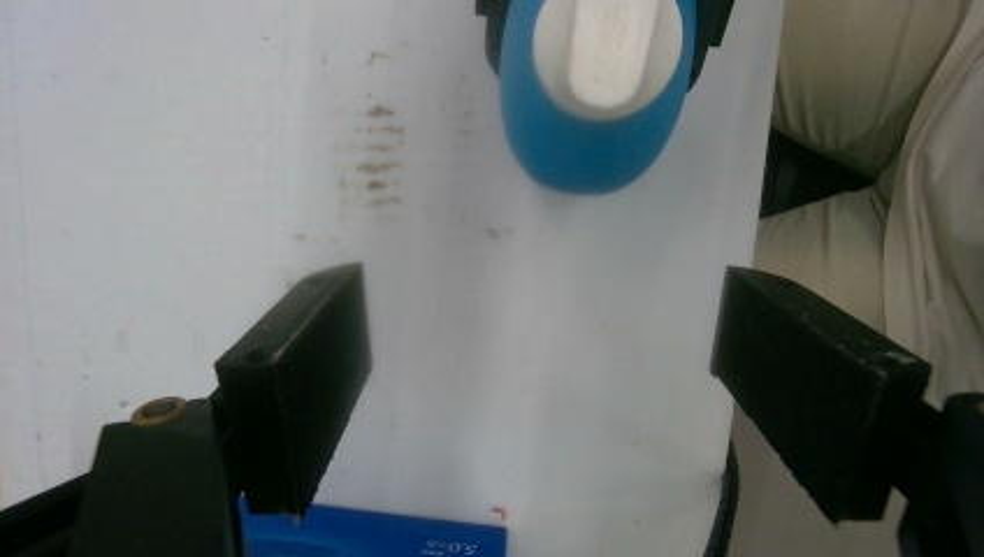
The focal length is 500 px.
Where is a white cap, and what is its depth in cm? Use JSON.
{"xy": [606, 40], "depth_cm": 10.2}
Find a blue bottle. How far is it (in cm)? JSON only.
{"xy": [585, 152], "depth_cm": 12.9}
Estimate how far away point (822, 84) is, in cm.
42.8
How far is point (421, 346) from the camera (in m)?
0.328
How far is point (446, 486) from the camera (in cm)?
33.8
